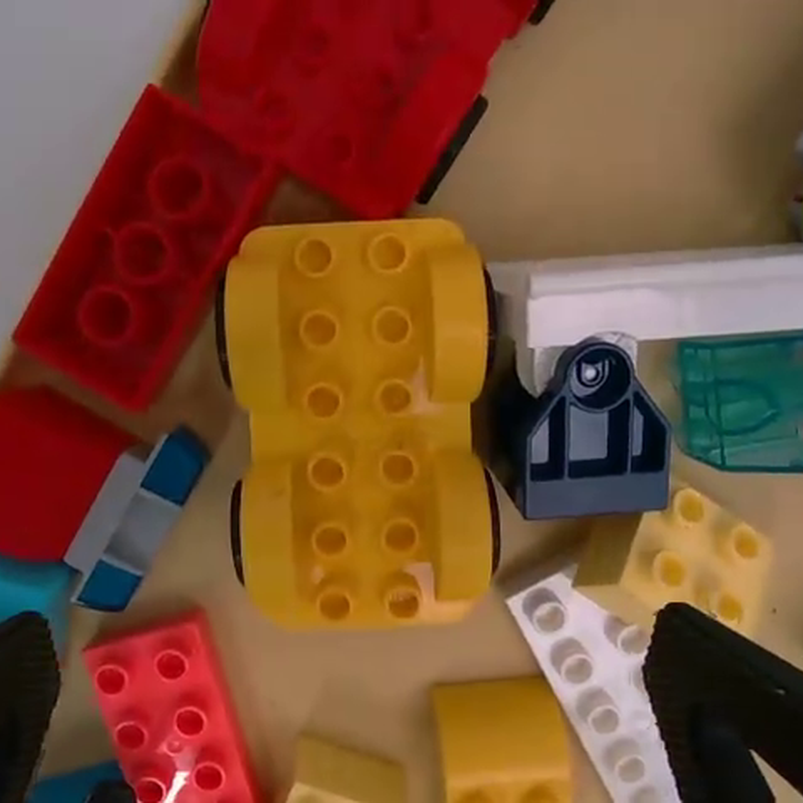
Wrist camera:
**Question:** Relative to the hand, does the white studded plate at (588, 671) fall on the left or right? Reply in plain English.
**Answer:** To center on the white studded plate at (588, 671), the arm must translate right.

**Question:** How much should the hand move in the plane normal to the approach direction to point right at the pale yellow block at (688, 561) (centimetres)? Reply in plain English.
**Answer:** The in-plane displacement from the gripper axis to the pale yellow block at (688, 561) amounts to 7.9 cm right and 2.7 cm down.

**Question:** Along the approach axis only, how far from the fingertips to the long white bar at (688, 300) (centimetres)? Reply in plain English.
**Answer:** The long white bar at (688, 300) lies ahead of the gripper tips, along the gripper axis, by 5.8 cm.

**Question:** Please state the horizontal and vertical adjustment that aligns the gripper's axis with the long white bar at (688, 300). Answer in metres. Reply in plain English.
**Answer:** In gripper coordinates, pointing the fingers straight at the long white bar at (688, 300) calls for a shift of 0.068 m right and 0.034 m up.

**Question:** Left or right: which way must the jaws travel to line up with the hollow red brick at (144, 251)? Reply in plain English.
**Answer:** The side of the gripper that the hollow red brick at (144, 251) is on is the left.

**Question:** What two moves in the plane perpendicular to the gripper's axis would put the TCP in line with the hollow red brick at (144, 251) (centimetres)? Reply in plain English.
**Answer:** To line the gripper up with the hollow red brick at (144, 251) in its own frame, it should move 4.8 cm left and 3.9 cm up.

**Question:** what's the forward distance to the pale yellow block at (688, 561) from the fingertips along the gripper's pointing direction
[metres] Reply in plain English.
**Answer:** Measured along the approach axis, the fingertips are short of the pale yellow block at (688, 561) by 0.052 m.

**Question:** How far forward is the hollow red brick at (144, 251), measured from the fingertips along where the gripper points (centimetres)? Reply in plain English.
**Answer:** Along the gripper's pointing direction, the hollow red brick at (144, 251) lies ahead of the fingertips by 8.1 cm.

